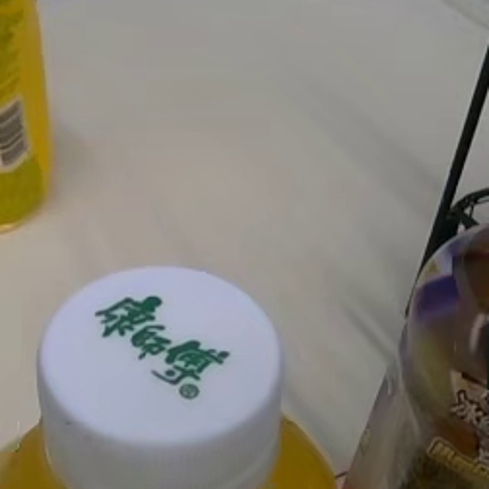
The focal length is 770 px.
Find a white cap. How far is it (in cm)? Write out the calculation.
Position in the image: (160, 361)
Edge pixels: (39, 398), (280, 398)
Apparent span = 280 - 39 = 241 px
Physical span ~ 3.0 cm
Distance from the camera = focal length * physical span / apparent span = 770 * 3.0 / 241 = 9.6 cm
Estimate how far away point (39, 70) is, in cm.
31.5
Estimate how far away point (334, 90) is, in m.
0.444
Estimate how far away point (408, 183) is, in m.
0.378
